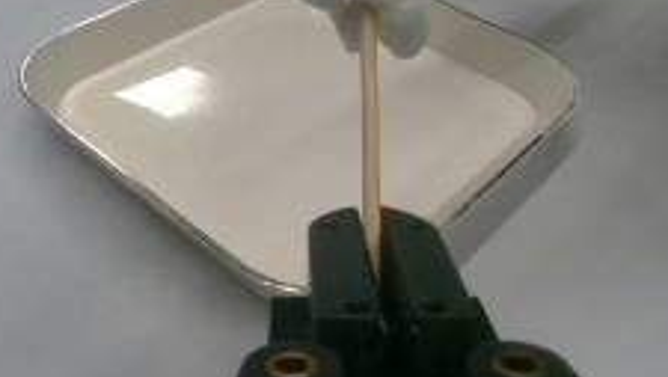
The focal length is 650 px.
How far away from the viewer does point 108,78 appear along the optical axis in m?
0.236

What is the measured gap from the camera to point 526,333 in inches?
6.87

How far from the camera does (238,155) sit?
0.213 m

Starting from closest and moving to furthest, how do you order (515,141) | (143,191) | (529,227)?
(143,191) < (529,227) < (515,141)

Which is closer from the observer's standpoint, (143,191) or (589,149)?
(143,191)

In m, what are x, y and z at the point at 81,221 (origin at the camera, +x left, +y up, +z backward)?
(0.075, -0.010, -0.188)

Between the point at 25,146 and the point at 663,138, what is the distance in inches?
8.90

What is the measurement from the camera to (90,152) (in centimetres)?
18.9

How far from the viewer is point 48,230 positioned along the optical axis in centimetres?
18.4

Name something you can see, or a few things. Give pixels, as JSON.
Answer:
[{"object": "thin wooden skewer", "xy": [369, 129]}]

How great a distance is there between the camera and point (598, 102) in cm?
25.8

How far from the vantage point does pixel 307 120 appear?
0.229 metres

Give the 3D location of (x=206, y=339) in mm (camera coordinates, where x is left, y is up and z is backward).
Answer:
(33, -39, -163)

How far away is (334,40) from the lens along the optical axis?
26.8 cm

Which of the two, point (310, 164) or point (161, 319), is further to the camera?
point (310, 164)

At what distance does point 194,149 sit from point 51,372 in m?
0.087

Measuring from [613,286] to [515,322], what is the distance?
0.035 metres

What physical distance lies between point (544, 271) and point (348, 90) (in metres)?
0.098
